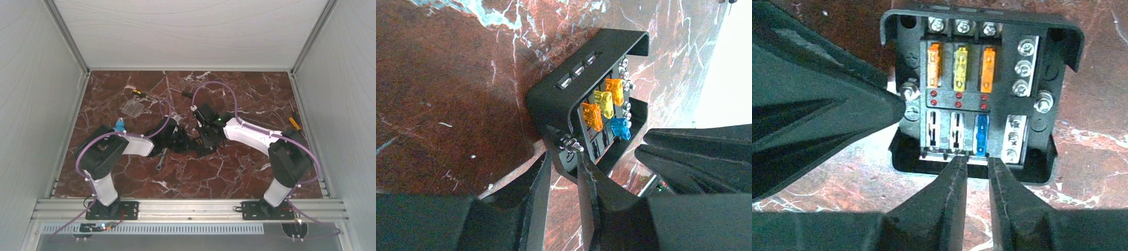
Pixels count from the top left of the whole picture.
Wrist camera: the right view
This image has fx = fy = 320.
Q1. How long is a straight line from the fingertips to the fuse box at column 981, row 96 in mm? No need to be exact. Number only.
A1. 33

